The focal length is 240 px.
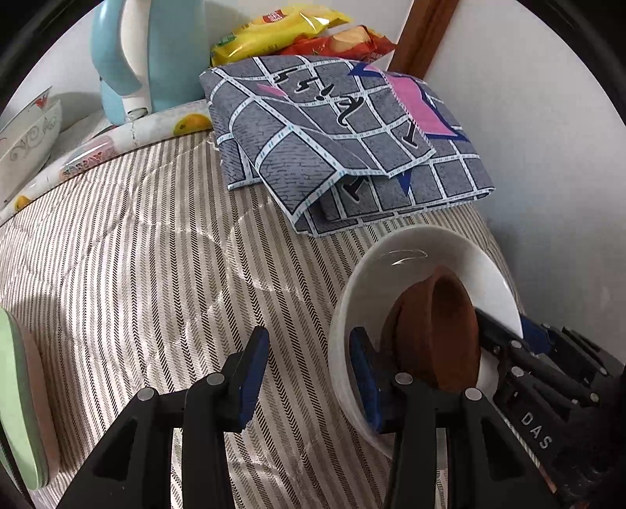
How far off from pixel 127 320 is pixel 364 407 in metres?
0.14

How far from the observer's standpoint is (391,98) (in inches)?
7.14

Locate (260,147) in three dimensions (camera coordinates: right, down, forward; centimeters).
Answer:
(-2.9, -7.4, 12.7)

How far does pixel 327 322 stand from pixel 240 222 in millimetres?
90

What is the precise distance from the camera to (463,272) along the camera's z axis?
12.7 centimetres

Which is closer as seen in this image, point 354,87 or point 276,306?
point 276,306

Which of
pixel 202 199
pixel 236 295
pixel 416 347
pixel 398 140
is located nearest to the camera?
pixel 416 347

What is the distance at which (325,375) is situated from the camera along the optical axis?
13.2 centimetres

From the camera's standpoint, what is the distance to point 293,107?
149 millimetres

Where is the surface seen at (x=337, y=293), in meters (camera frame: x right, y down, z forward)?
(0.018, 0.014, 0.155)

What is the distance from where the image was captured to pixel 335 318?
0.298ft

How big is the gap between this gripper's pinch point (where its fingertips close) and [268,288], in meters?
0.04

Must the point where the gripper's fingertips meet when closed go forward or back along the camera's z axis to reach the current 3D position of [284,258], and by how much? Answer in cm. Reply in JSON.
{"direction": "forward", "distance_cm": 2.7}

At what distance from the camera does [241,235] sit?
159mm

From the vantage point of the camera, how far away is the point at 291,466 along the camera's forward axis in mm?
105

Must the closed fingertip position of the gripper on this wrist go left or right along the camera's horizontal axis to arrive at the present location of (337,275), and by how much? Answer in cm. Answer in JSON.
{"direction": "right", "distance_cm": 1.9}

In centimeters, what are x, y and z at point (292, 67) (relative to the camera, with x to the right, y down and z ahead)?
(-1.5, -18.2, 15.6)

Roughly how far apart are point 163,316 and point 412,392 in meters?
0.14

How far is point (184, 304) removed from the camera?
5.22 inches

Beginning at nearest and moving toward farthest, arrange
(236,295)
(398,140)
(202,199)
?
1. (236,295)
2. (202,199)
3. (398,140)

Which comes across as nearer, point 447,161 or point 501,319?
point 501,319

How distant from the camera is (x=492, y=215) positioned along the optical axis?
31.1 centimetres

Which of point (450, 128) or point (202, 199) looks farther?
point (450, 128)

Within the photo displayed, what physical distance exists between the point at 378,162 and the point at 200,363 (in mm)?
193

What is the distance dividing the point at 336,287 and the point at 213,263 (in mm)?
82

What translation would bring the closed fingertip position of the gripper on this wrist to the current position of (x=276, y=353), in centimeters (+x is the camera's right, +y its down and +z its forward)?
(-1.9, 1.2, 0.2)

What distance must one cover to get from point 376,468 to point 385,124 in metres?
0.28
